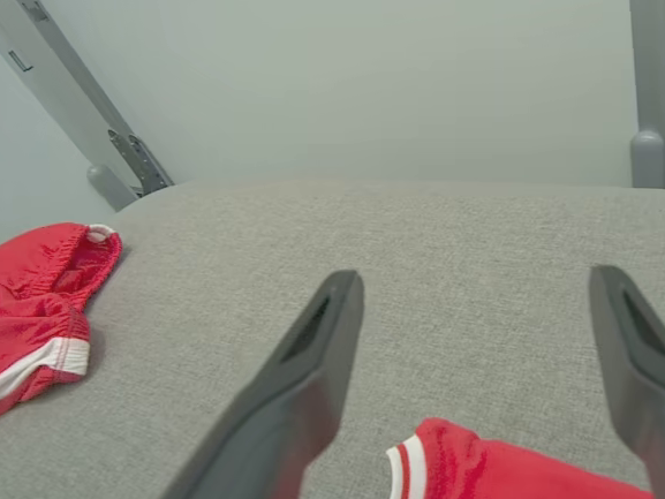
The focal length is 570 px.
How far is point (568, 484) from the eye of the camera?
0.688ft

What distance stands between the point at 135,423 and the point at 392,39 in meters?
0.535

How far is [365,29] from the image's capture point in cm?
72.7

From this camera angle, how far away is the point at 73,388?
1.439ft

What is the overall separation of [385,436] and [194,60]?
2.673 ft

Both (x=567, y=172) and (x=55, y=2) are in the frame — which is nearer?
(x=567, y=172)

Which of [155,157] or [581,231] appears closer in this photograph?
[581,231]

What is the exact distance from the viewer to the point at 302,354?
0.290 feet

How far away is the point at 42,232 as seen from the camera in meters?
0.575

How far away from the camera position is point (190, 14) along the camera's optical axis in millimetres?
889

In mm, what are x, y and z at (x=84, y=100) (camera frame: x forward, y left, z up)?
(1135, 442, 272)

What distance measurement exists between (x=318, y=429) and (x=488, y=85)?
2.187 ft

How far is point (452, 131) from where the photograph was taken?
2.511 feet

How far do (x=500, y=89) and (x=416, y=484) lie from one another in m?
0.556

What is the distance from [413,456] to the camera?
0.803ft

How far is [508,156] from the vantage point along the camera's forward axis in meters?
0.738

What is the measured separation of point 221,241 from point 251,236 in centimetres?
2.9

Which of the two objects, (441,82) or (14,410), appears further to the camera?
(441,82)

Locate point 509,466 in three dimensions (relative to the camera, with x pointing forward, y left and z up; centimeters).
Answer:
(22.7, -7.3, -9.0)

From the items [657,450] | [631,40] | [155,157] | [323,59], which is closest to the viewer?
[657,450]

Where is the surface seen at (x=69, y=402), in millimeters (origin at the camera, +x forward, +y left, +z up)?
(428, 174, -104)

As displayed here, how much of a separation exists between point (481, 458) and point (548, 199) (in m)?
0.229

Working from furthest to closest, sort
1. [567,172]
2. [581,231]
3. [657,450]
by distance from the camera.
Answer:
[567,172], [581,231], [657,450]
